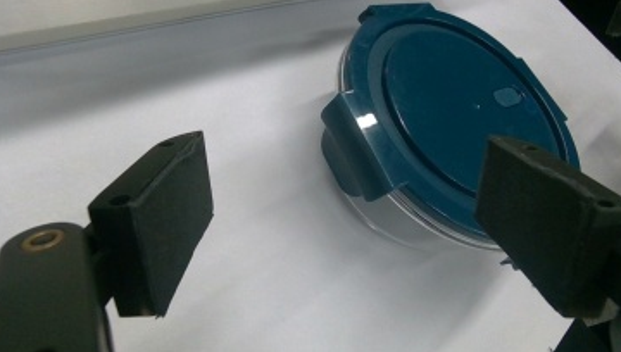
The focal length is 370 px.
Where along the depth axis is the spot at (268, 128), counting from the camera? The camera is 22.5 centimetres from the spot at (268, 128).
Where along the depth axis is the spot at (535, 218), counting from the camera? The camera is 8.3 centimetres from the spot at (535, 218).
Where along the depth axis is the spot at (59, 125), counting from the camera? The camera is 18.1 centimetres from the spot at (59, 125).
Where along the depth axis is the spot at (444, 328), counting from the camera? The camera is 20.8 centimetres from the spot at (444, 328).
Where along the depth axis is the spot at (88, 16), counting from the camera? The camera is 20.0 centimetres from the spot at (88, 16).
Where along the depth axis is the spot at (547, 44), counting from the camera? The camera is 42.3 centimetres from the spot at (547, 44).
